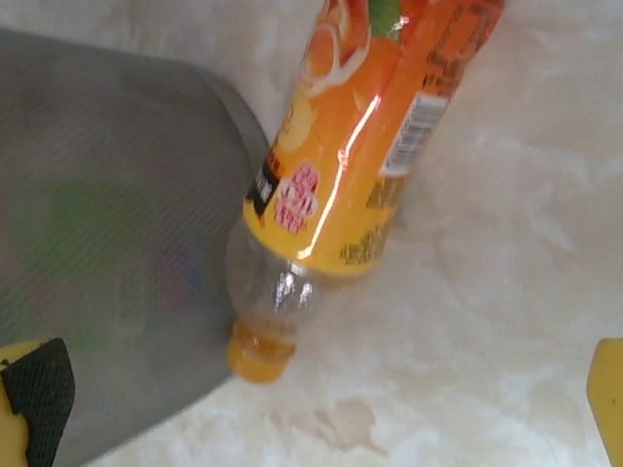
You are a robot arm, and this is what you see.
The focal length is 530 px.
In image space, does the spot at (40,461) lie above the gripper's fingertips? No.
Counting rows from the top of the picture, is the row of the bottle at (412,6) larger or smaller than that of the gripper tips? Smaller.
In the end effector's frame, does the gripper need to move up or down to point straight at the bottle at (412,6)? Up.
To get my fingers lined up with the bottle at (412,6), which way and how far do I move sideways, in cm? Right by 2.7cm.
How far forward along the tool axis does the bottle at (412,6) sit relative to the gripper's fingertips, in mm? 103mm.
